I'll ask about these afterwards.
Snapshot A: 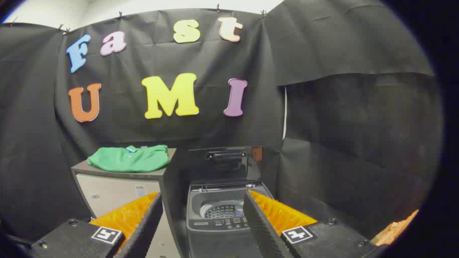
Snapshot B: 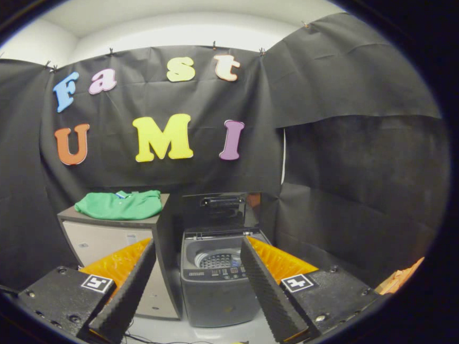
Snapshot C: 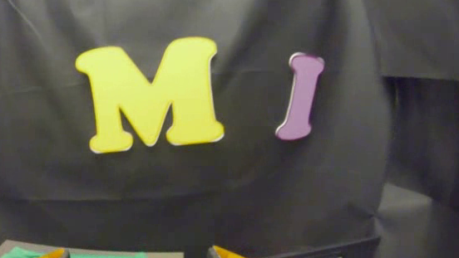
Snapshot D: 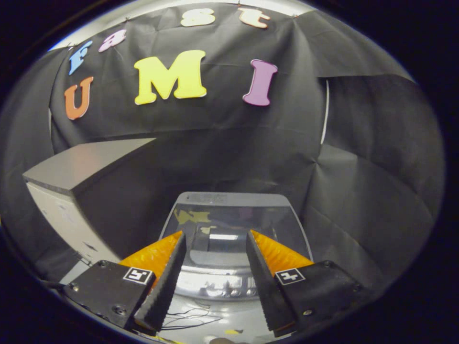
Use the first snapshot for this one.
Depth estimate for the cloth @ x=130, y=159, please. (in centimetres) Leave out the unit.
49.3
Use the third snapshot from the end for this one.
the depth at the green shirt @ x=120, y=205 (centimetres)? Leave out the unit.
47.7
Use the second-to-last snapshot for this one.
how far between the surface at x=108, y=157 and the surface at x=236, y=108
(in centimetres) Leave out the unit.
38.2
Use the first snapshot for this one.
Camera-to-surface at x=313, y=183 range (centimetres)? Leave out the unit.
90.3
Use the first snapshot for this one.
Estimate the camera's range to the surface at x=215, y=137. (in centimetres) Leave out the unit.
115.4
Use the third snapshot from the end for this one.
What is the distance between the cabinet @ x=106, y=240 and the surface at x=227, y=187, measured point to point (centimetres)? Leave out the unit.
87.9
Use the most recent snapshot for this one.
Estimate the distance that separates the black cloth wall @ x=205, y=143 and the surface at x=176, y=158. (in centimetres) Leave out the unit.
18.9
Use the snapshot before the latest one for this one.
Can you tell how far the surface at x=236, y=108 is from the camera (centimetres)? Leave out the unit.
74.2
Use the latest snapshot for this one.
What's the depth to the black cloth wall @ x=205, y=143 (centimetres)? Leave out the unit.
79.0
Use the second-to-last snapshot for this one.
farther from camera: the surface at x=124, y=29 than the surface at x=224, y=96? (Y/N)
N
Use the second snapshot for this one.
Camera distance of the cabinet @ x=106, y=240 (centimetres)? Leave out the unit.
42.9
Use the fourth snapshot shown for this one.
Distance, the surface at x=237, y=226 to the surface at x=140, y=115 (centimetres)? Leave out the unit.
73.0
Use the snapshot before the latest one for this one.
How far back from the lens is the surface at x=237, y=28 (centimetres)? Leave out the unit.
68.8
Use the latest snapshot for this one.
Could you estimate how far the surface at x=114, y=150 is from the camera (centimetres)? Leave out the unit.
31.5
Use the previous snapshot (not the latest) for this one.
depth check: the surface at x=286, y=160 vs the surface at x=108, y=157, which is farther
surface at x=286, y=160
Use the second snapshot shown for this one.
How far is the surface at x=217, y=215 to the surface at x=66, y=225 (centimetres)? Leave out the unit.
66.1
